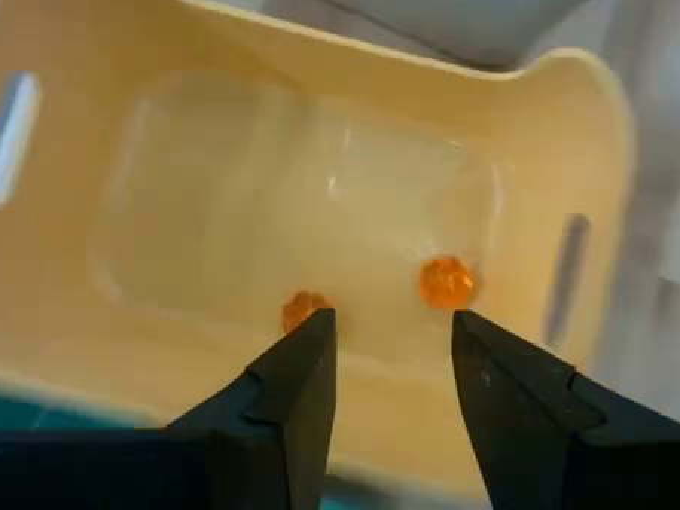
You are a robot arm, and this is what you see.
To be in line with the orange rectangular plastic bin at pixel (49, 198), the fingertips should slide 0.13 m to the left.
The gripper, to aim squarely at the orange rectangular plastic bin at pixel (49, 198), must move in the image up.
